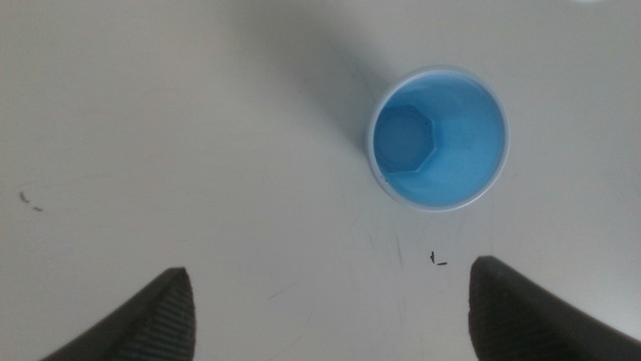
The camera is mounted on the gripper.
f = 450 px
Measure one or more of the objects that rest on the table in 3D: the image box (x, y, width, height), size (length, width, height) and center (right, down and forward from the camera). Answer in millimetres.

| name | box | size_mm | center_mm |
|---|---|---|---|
| blue plastic cup | [367, 67, 141, 145] | [69, 56, 75] | [62, -22, 261] |

